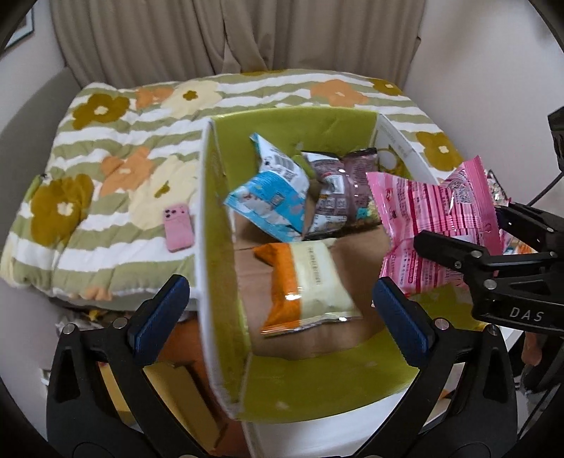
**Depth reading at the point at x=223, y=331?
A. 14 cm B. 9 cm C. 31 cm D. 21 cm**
A

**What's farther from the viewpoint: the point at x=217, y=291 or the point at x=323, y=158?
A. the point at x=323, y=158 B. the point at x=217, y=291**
A

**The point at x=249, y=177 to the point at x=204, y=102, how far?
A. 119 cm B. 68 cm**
B

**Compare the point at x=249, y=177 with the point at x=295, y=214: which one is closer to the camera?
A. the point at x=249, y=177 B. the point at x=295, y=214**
B

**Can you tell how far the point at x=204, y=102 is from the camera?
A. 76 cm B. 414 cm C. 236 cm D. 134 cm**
A

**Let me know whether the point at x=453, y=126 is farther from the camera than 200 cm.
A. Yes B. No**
B

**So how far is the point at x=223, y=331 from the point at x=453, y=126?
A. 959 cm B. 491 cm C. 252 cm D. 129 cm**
D

